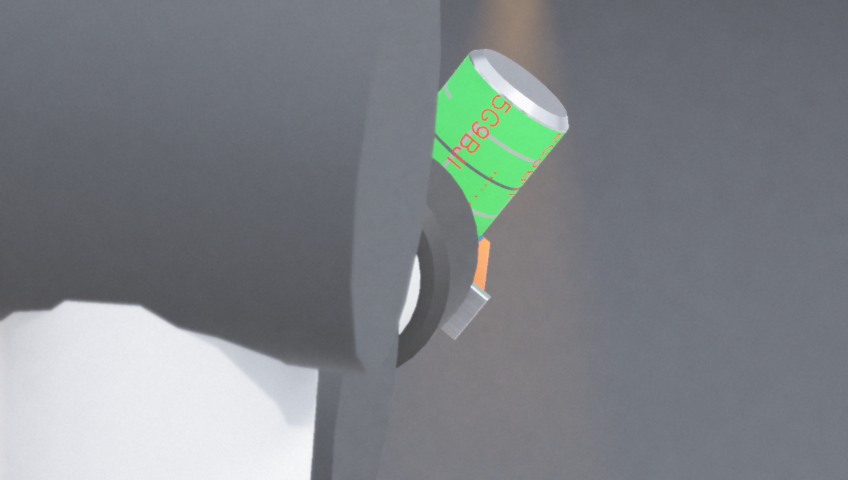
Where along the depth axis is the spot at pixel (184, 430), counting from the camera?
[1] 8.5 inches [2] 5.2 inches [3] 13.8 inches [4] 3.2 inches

3

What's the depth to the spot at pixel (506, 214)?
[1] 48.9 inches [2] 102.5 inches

2

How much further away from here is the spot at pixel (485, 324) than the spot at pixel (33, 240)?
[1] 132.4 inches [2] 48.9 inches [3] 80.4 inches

3

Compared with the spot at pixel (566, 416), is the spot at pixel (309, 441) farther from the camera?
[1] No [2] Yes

1

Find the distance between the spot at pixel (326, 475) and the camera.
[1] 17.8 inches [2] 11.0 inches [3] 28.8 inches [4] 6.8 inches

1

